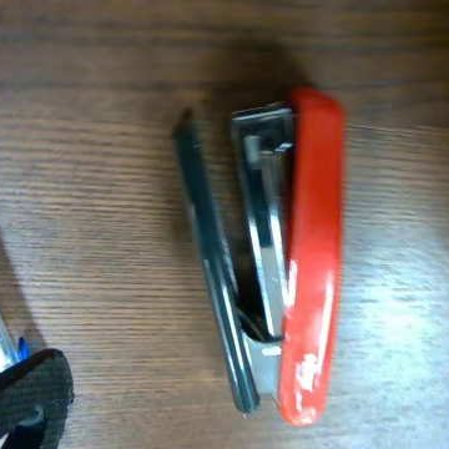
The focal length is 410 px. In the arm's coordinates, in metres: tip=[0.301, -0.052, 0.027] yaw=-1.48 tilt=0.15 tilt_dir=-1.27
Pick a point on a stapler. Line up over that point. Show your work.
Stapler: pixel (276, 324)
Where the gripper would land: (258, 309)
Error right in the picture: about 0.005 m
Error up in the picture: about -0.005 m
Picture right, in the arm's axes = (cos(yaw), sin(yaw)) = (cos(-1.48), sin(-1.48)) = (0.091, -0.996)
Picture up, in the arm's axes = (-sin(yaw), cos(yaw)) = (0.996, 0.091)
Move = error right * picture right + error up * picture up = 0.005 * (0.091, -0.996) + (-0.005) * (0.996, 0.091) = (-0.005, -0.005) m
Goal = tip + move = (0.301, -0.052) + (-0.005, -0.005) = (0.296, -0.057) m
Length of the move = sqrt((-0.005)^2 + (-0.005)^2) = 0.007 m
Already lined up (within 0.02 m)? 0.007 < 0.02, so yes
